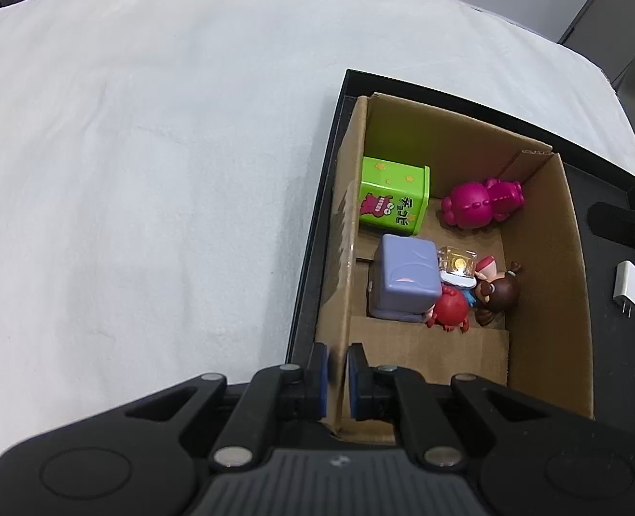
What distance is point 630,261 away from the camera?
0.976ft

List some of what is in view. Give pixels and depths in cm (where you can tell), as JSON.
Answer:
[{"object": "black tray", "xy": [626, 369], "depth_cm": 27.7}, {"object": "white cloth", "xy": [150, 161], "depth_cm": 30.8}, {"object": "brown-haired doll", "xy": [500, 294], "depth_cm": 24.2}, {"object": "small clear cube", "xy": [459, 262]}, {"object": "cardboard box", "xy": [544, 277], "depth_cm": 21.8}, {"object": "lilac block", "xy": [406, 282], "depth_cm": 22.0}]

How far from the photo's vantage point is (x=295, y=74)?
369 millimetres

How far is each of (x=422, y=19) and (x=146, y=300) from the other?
1.734 ft

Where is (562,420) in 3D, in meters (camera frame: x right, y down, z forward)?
(0.055, 0.037, 0.063)

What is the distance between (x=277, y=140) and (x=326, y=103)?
7.3 cm

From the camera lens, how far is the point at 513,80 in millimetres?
421

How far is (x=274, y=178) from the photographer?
310mm

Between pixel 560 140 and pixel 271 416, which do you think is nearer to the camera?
pixel 271 416

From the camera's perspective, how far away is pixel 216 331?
0.844 ft

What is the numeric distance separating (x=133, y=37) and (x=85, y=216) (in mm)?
285

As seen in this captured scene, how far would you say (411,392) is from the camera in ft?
0.277

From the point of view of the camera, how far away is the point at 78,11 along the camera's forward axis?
41.0cm

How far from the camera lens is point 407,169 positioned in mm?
246

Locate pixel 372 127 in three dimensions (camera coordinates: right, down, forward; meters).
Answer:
(0.036, -0.088, 0.233)

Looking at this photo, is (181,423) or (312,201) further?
(312,201)

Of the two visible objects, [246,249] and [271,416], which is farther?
[246,249]

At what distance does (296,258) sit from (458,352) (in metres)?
0.142
